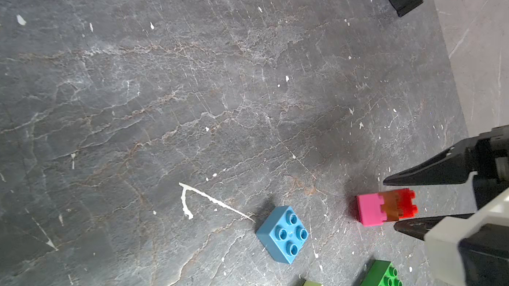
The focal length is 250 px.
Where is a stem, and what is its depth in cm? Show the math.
Location: (386, 208)
Edge pixels: (383, 192), (388, 221)
Apparent span = sqrt((388 - 383)**2 + (221 - 192)**2) = 29 px
Actual span ~ 3.1 cm
Distance from the camera = focal length * actual span / apparent span = 250 * 3.1 / 29 = 26.7 cm
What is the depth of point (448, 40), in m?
0.66
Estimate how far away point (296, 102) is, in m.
0.26
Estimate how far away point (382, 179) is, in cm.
33.8
